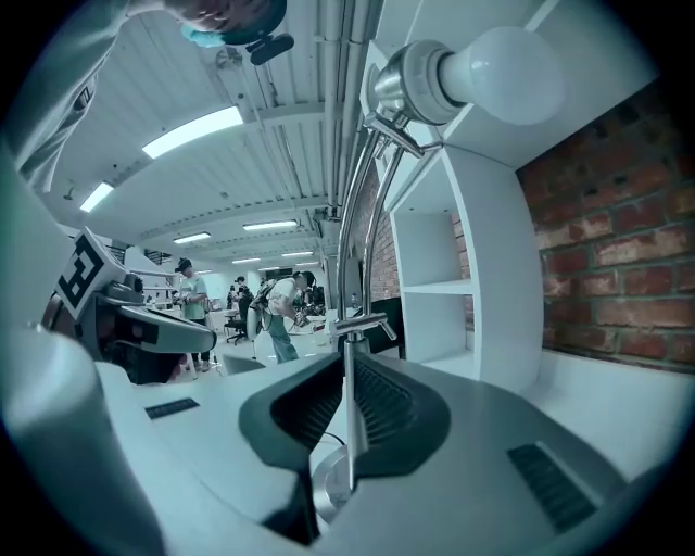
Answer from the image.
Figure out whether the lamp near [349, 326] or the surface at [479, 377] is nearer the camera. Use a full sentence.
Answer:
Comparing the surface at [479, 377] and the lamp near [349, 326], the smaller distance from the camera belongs to the lamp near [349, 326].
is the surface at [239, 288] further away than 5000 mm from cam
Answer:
no
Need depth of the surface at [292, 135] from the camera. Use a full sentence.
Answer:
The distance from the camera to the surface at [292, 135] is 1531 mm.
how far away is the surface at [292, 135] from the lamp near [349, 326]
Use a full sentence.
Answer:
The distance separating the lamp near [349, 326] and the surface at [292, 135] is roughly 2300 mm.
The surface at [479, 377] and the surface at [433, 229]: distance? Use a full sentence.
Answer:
The distance of the surface at [479, 377] from the surface at [433, 229] is about 425 mm.
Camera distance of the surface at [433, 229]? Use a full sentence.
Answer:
The surface at [433, 229] lies at roughly 478 mm from the camera.
